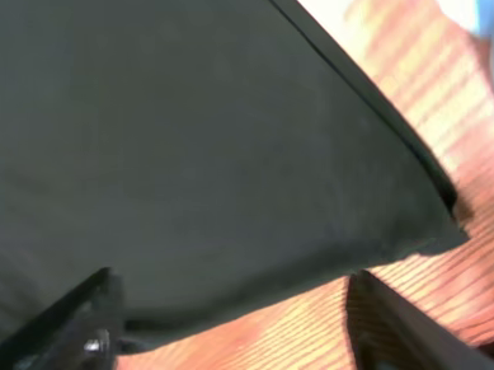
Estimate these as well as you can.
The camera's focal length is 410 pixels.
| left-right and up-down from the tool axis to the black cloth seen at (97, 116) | 0.09 m left, 0.03 m down |
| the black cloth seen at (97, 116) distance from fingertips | 0.21 m |
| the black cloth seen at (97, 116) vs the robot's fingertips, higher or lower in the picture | higher |
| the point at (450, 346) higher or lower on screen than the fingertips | lower |
